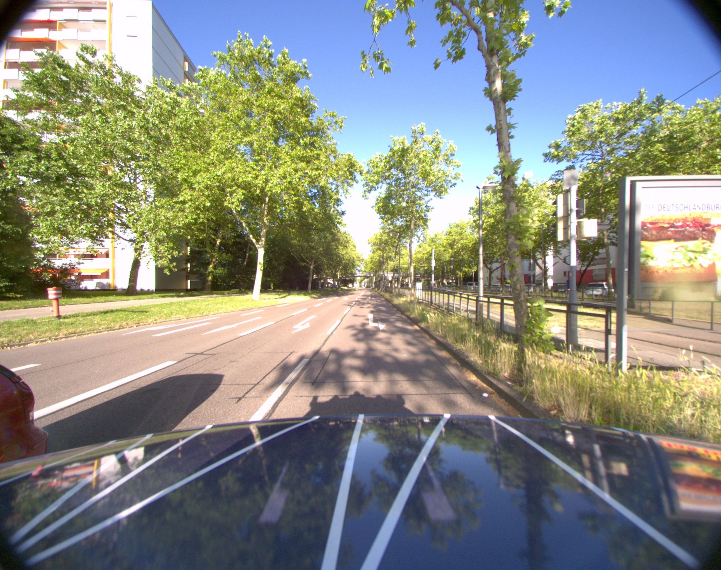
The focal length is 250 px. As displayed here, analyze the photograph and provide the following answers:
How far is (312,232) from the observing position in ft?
84.3

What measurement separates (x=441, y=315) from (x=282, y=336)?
5845 mm

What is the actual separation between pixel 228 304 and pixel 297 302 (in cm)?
810

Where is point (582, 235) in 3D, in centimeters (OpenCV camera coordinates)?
(475, -113, 545)

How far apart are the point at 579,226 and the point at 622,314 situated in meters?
3.03

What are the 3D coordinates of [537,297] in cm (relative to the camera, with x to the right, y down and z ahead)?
(1479, 85, 2129)

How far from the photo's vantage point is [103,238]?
15.4 metres

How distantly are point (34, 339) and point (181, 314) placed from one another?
5.90m

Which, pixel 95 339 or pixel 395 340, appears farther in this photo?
pixel 95 339

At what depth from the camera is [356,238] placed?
78.3 m

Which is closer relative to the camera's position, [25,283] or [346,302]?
[25,283]

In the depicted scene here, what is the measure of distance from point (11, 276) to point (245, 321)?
13.4 meters

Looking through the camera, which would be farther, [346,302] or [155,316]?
[346,302]

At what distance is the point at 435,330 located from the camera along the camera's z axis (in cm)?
758

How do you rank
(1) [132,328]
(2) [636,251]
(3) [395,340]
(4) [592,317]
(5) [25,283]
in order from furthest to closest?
1. (5) [25,283]
2. (1) [132,328]
3. (3) [395,340]
4. (4) [592,317]
5. (2) [636,251]

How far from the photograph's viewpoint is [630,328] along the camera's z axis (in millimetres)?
3223

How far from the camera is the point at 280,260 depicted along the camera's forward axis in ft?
151

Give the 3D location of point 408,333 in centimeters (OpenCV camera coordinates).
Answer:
(160, 154, 862)

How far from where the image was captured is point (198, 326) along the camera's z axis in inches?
446

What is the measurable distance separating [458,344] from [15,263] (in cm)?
2262

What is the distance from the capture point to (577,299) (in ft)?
17.9

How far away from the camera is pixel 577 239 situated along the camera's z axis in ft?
17.8

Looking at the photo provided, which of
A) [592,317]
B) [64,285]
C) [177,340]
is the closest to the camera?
[592,317]
